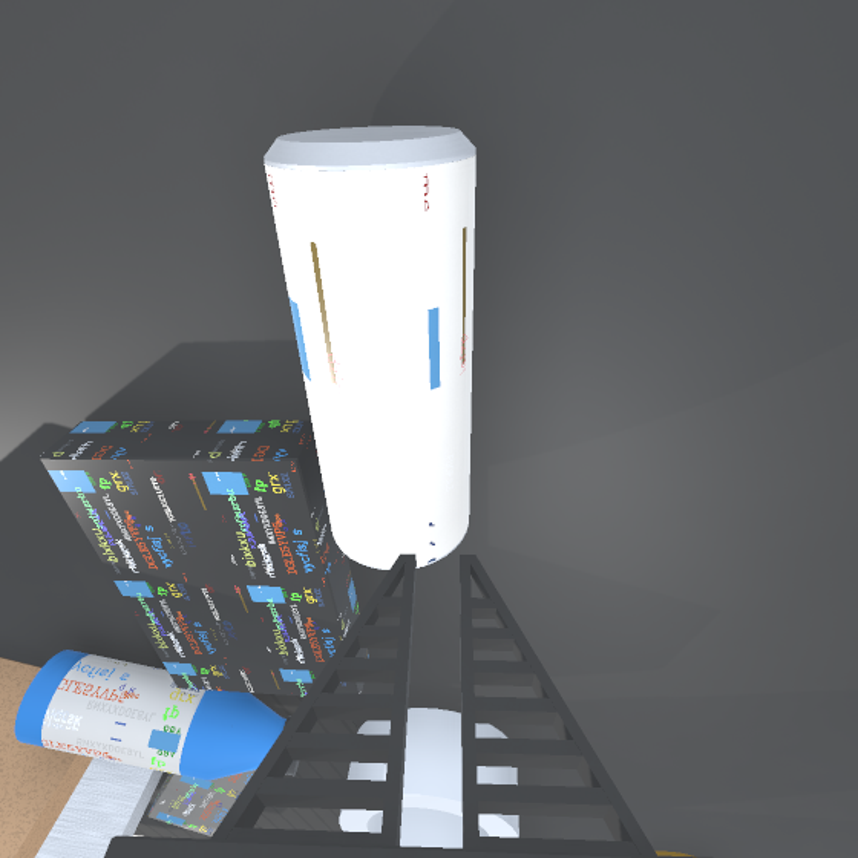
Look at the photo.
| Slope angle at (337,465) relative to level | 32° |
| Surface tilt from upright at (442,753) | 0° |
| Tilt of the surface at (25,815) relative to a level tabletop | 90° |
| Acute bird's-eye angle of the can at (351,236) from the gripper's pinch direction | 90° |
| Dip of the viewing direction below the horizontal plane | 56° |
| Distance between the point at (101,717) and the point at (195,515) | 17 centimeters |
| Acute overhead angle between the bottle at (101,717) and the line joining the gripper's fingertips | 13° |
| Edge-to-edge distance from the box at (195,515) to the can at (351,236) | 1 centimeter |
